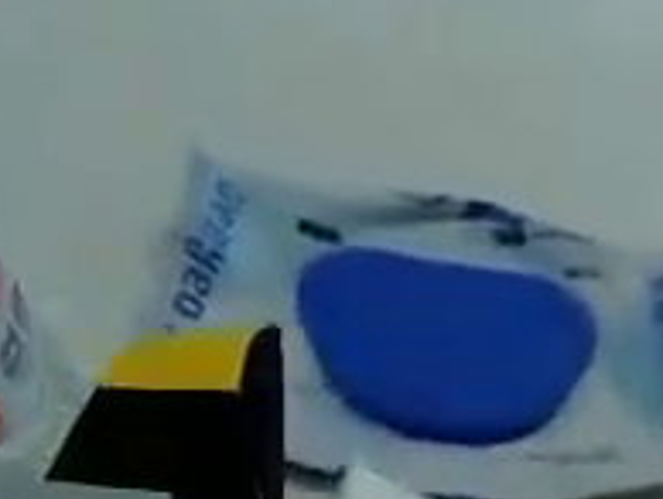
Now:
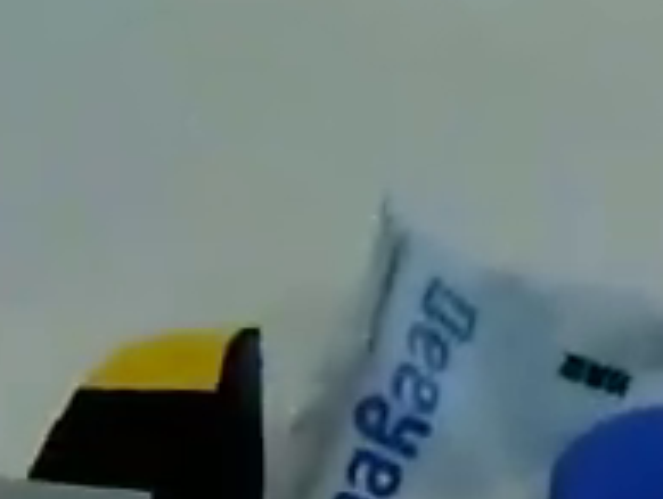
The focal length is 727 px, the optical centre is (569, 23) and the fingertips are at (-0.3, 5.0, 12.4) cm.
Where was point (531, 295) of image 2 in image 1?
[279, 187]
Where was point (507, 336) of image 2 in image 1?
[265, 211]
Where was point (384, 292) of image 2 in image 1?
[194, 183]
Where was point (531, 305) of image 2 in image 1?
[279, 192]
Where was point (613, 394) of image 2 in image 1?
[330, 242]
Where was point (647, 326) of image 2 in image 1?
[350, 203]
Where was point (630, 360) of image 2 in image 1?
[340, 223]
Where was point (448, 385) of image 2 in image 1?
[233, 236]
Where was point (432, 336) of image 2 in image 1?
[223, 208]
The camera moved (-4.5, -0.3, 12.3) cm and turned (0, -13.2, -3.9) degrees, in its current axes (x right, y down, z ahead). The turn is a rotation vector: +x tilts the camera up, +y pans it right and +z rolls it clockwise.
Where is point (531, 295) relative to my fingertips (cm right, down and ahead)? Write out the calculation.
Match in image 1: (279, 187)
Lens distortion: large, but it mostly cancels out here
Corrected for the turn = (279, 187) rotated by (0, 13.2, 3.9) degrees = (450, 163)
Shift in y = 163 - 295 = -132 px
Pixels from centre = 163 - 23 = 140 px
Depth = (focal length × move down - pixels from centre × move ahead) / shift = (727 × (-0.3) - 140 × 12.3) / (-132) = (-218.1 - 1722) / (-132) = -1940.1 / (-132) = 14.7 cm
Right of the camera ≈ -0.8 cm
Down from the camera ≈ 5.8 cm
Offset = (right, down, depth) - fingertips = (-0.8, 5.8, 14.7) - (-0.3, 5.0, 12.4) = (-0.5, 0.8, 2.3) cm
Between the fingers? no
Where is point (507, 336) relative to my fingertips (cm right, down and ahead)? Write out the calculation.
Match in image 1: (265, 211)
Lens distortion: large, but it mostly cancels out here
Corrected for the turn = (265, 211) rotated by (0, 13.2, 3.9) degrees = (436, 184)
Shift in y = 184 - 336 = -152 px
Pixels from centre = 184 - 23 = 161 px
Depth = (focal length × move down - pixels from centre × move ahead) / shift = (727 × (-0.3) - 161 × 12.3) / (-152) = (-218.1 - 1980.3) / (-152) = -2198.4 / (-152) = 14.5 cm
Right of the camera ≈ -1.3 cm
Down from the camera ≈ 6.7 cm
Offset = (right, down, depth) - fingertips = (-1.3, 6.7, 14.5) - (-0.3, 5.0, 12.4) = (-1.0, 1.7, 2.1) cm
Between the fingers? no
